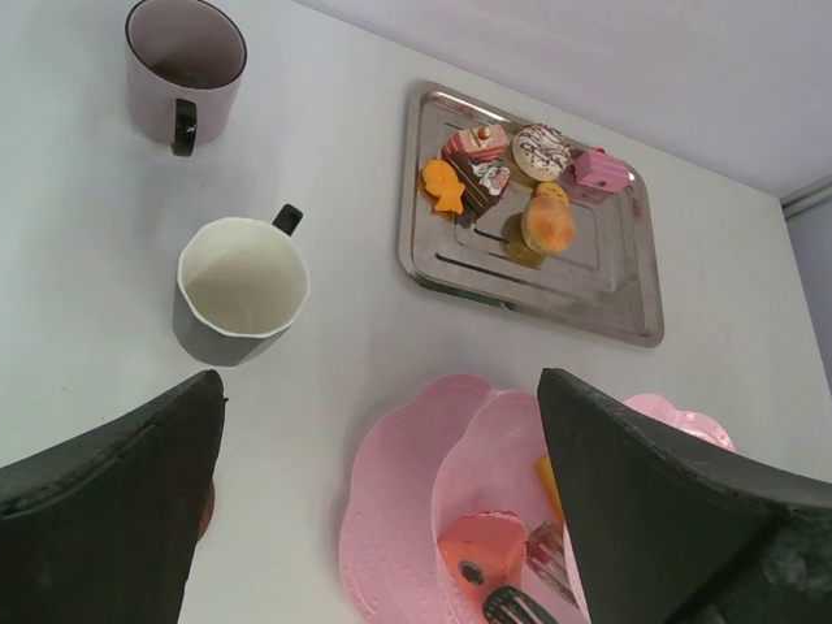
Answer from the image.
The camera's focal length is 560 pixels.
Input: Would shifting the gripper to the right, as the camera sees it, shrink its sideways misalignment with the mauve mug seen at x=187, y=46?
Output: No
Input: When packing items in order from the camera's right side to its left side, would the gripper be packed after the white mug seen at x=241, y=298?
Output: No
